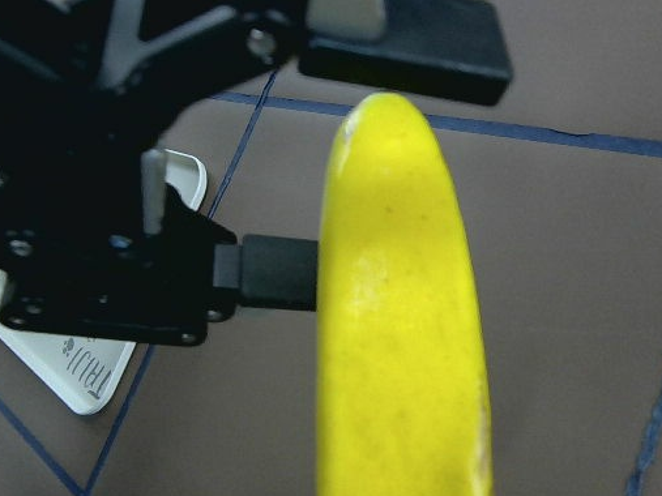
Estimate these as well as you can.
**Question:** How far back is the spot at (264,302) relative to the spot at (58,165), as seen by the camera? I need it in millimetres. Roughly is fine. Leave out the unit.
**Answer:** 51

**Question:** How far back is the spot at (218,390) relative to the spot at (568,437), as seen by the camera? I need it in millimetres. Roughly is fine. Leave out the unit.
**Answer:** 163

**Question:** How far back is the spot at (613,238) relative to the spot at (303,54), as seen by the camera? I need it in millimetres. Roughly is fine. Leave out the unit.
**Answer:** 216

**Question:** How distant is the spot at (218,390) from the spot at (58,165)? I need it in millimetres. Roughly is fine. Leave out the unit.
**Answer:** 362

